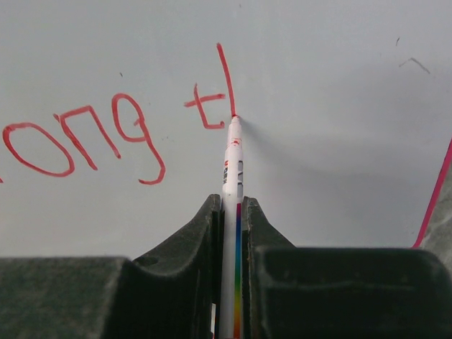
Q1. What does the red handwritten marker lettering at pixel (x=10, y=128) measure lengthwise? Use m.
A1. 0.042 meters

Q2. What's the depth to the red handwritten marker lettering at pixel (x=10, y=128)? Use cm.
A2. 17.5 centimeters

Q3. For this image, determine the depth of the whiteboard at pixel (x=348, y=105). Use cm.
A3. 19.5 centimeters

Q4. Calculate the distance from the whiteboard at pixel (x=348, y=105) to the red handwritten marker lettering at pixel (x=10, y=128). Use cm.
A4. 19.9 centimeters

